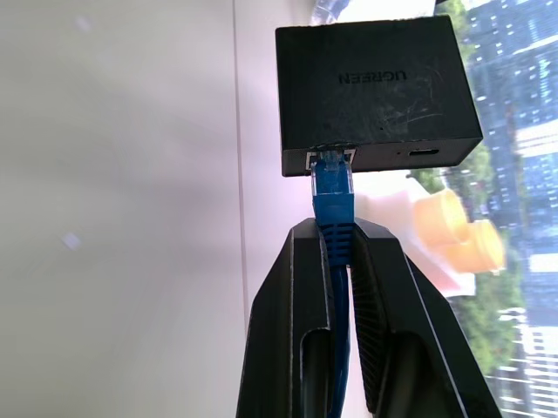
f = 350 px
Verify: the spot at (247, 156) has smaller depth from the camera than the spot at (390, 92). No.
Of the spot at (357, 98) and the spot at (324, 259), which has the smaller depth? It looks like the spot at (324, 259) is nearer.
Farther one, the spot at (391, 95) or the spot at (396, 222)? The spot at (396, 222).
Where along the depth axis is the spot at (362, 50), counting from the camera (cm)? Roughly 10.0 cm from the viewpoint.
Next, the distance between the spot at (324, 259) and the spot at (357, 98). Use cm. Close to 4.9 cm.
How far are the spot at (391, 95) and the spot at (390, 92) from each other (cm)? That's roughly 0.1 cm.
